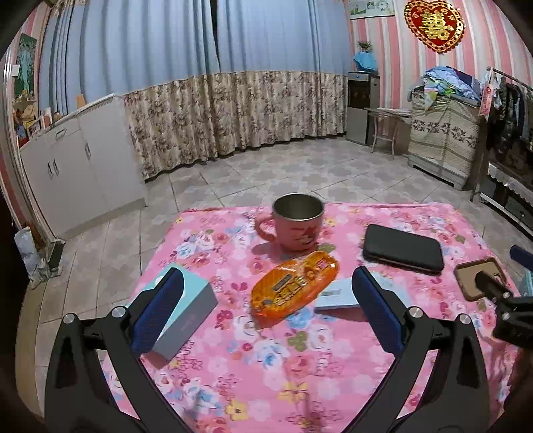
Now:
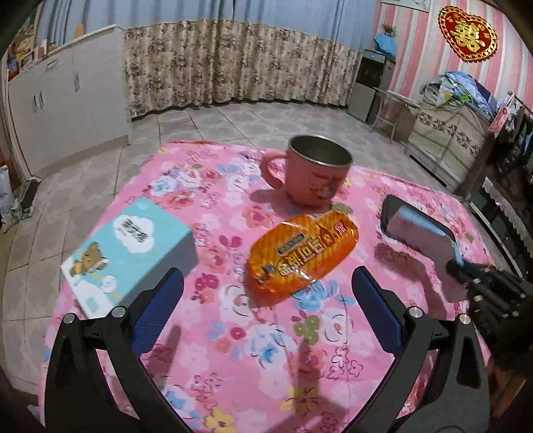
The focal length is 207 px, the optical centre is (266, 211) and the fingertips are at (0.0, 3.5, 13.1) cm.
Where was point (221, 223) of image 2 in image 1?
[231, 274]
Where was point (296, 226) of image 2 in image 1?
[285, 269]
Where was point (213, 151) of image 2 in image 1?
[220, 216]
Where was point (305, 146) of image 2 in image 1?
[284, 208]
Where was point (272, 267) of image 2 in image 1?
[270, 300]
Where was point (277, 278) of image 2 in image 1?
[272, 307]
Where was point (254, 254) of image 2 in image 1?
[255, 293]
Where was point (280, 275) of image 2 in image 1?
[275, 305]
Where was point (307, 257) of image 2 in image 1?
[295, 290]
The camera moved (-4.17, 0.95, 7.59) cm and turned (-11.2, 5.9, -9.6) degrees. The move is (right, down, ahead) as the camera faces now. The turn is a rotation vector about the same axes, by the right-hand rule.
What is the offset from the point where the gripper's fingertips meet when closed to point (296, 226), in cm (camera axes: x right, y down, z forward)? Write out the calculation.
In image 1: (285, 269)
Lens distortion: small
Corrected for the turn = (285, 269) rotated by (11.2, -5.9, 9.6) degrees = (257, 228)
Disparity in x = 257 - 296 = -39 px
Pixels from centre = 257 - 266 = -9 px
Depth = (focal length × move right - pixels from centre × move ahead) / disparity = (207 × (-4.17) - (-9) × 7.59) / (-39) = (-863.19 - (-68.31)) / (-39) = -794.88 / (-39) = 20.4 cm
Right of the camera = (x - centre x) × depth / focal length = (296 - 266) × 20.4 / 207 = 3.0 cm
Down from the camera = (y - centre y) × depth / focal length = (226 - 211) × 20.4 / 207 = 1.5 cm
From the fingertips = (right, down, depth) - fingertips = (3.0, 1.5, 20.4) - (0.0, 3.5, 13.1) = (3.0, -2.0, 7.3) cm
If I closed now, would that point be between the fingertips? no
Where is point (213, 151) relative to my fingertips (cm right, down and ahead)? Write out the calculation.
In image 1: (220, 216)
Lens distortion: too large to triangulate
Depth ≈ 32.1 cm
Right of the camera ≈ -8.8 cm
Down from the camera ≈ -10.0 cm
From the fingertips = (right, down, depth) - fingertips = (-8.8, -10.0, 32.1) - (0.0, 3.5, 13.1) = (-8.8, -13.5, 19.0) cm
If I closed now, would that point be between the fingertips? no
